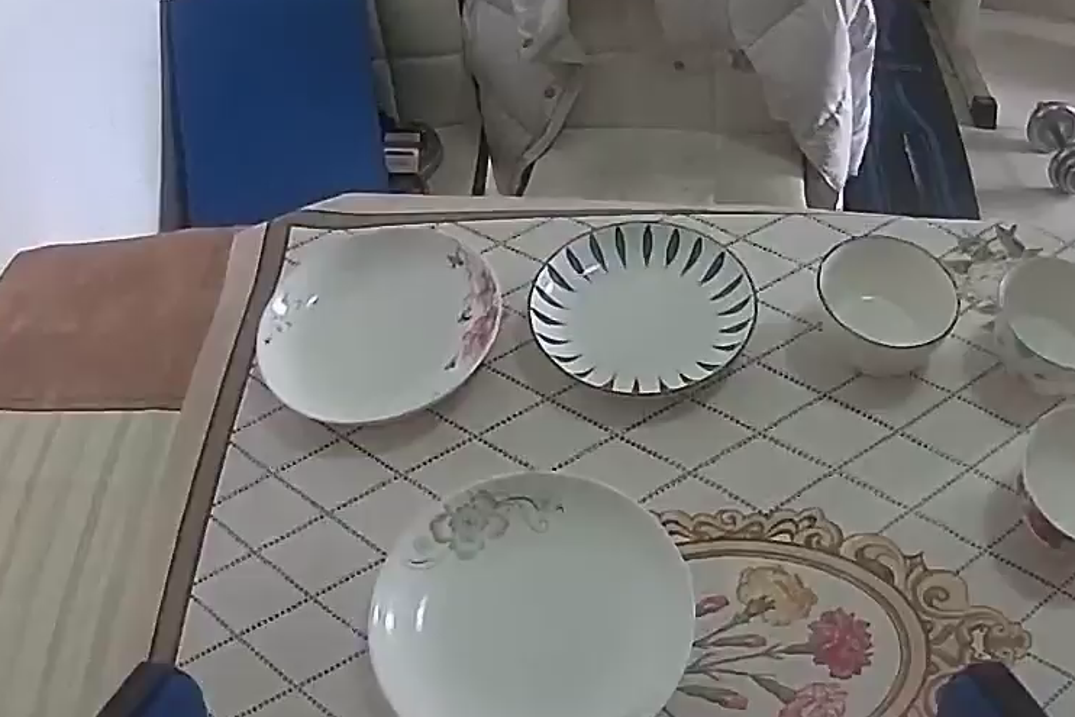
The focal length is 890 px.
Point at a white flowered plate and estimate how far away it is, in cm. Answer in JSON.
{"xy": [533, 603], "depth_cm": 55.9}
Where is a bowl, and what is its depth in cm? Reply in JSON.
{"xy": [888, 296], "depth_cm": 67.2}
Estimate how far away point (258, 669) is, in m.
0.55
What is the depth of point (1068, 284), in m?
0.65
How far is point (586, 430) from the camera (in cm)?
63.3
